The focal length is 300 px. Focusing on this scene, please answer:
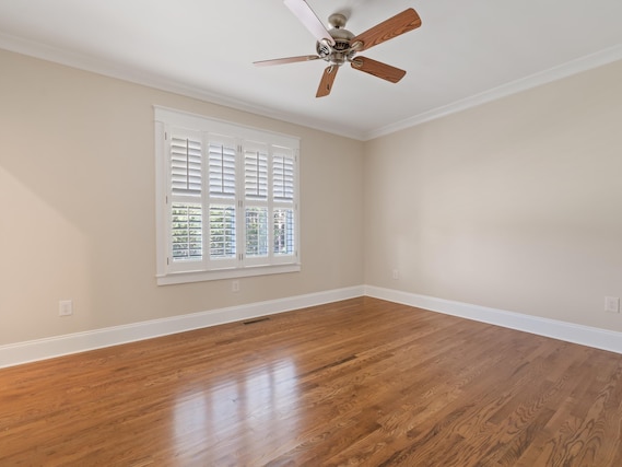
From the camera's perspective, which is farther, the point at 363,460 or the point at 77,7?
the point at 77,7

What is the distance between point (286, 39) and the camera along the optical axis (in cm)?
252

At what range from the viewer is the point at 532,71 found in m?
2.91

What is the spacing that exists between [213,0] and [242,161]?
1.84 m

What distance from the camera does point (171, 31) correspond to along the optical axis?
243 cm

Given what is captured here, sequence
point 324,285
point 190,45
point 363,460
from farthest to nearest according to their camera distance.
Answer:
point 324,285 → point 190,45 → point 363,460

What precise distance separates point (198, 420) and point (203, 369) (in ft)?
2.30

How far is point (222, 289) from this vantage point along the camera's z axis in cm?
368

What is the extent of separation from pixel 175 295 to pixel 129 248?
2.22ft

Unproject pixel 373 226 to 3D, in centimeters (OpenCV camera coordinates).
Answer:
(105, -11, 497)

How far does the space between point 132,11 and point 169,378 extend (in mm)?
2702

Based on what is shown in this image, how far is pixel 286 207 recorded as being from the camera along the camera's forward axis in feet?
13.8

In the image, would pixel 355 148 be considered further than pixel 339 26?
Yes

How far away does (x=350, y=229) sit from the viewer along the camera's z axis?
16.2 feet

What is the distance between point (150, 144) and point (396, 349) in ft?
10.6

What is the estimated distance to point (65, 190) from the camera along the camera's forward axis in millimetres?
2836

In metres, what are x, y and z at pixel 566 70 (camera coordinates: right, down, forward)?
(2.49, -1.58, 2.80)

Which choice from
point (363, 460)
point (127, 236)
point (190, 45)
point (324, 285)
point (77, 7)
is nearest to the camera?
point (363, 460)

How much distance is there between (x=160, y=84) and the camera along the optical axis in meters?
3.26

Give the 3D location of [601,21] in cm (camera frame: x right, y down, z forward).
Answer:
(222, -161, 218)

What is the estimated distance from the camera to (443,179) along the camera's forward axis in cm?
395

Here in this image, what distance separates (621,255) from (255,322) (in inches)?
147

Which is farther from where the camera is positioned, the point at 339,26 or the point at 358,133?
the point at 358,133
